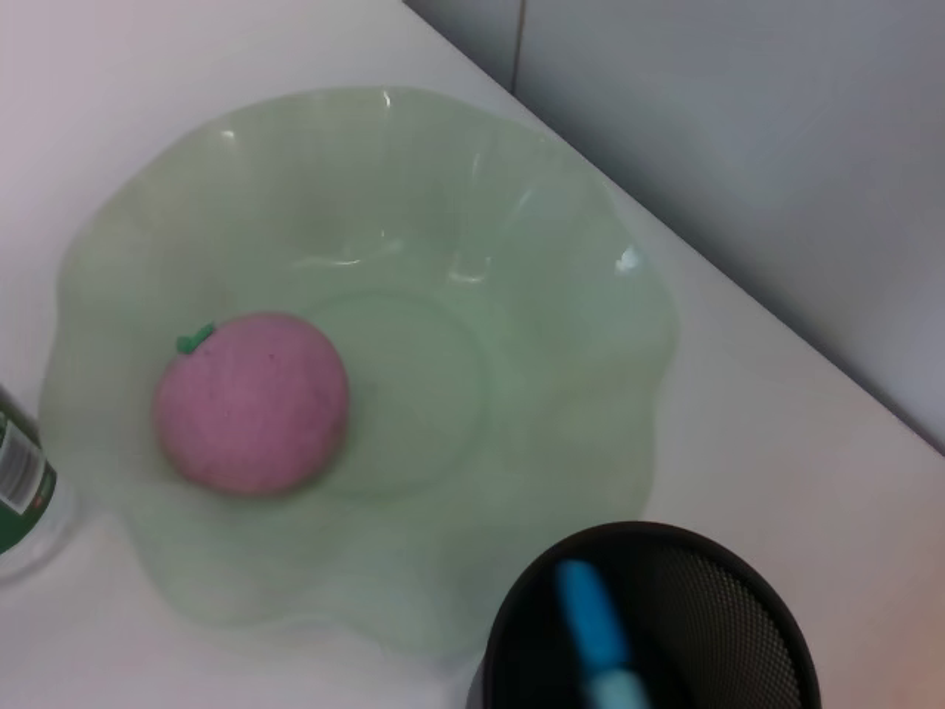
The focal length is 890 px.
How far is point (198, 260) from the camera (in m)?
0.35
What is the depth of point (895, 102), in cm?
29.1
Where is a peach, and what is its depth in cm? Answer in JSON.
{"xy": [253, 401], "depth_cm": 29.2}
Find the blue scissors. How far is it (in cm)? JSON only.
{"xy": [600, 646], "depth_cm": 23.1}
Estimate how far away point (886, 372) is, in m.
0.37
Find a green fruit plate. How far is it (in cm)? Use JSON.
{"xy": [547, 281], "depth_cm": 36.2}
